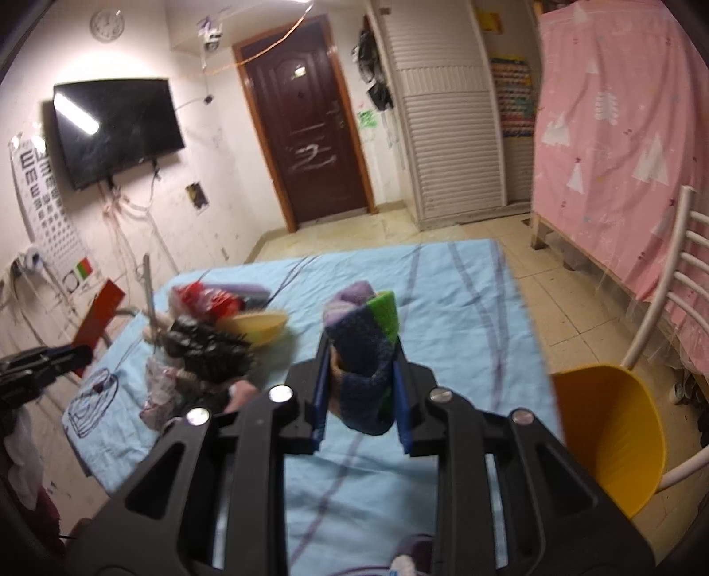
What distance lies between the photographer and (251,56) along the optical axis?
67.50 inches

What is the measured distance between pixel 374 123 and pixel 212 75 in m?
1.641

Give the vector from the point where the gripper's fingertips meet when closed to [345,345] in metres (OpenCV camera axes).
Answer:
(-0.006, -0.012, -0.029)

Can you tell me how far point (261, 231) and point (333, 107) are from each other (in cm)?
142.5

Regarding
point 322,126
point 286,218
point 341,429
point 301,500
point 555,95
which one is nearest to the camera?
point 301,500

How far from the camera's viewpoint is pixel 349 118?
82.79 inches

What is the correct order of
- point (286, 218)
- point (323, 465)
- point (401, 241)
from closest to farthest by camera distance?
point (323, 465)
point (401, 241)
point (286, 218)

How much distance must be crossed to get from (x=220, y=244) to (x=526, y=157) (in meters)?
2.513

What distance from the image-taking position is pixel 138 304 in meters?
0.977

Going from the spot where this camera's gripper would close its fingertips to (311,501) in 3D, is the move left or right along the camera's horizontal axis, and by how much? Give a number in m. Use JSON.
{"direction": "left", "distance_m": 0.029}

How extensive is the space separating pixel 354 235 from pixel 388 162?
76.6 centimetres

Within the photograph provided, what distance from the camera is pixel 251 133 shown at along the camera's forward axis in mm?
2127

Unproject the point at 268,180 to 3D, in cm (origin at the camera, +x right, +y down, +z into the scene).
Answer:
(-86.4, -95.2, 239.8)

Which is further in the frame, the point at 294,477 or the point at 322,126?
the point at 322,126

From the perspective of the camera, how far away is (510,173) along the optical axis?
1.829 metres

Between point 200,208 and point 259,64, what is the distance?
1478 millimetres

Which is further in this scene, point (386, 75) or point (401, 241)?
point (401, 241)

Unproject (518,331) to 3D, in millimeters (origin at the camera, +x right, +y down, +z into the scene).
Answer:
(131, 43, 195)

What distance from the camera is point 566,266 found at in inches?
50.58

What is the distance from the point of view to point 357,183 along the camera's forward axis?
247.3 centimetres

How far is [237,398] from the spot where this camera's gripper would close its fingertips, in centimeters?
10.7

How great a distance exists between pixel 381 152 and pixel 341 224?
778 mm

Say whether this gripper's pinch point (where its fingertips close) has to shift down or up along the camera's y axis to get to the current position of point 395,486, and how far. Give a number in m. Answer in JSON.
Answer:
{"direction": "down", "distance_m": 0.083}

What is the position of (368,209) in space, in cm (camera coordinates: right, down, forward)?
(9.7, -67.8, 260.0)

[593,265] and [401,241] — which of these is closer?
[593,265]

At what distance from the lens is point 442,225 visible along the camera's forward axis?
80.32 inches

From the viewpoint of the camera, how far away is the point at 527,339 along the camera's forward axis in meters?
0.185
